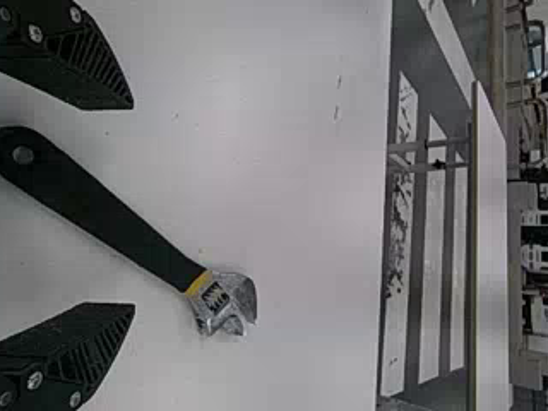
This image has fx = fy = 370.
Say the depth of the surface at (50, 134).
It's about 0.179 meters away.

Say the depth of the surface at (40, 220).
It's about 0.174 meters away.

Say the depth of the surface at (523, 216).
It's about 7.873 meters away.

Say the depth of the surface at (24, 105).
It's about 0.171 meters away.

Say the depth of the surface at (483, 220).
It's about 1.088 meters away.

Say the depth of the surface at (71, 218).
It's about 0.178 meters away.

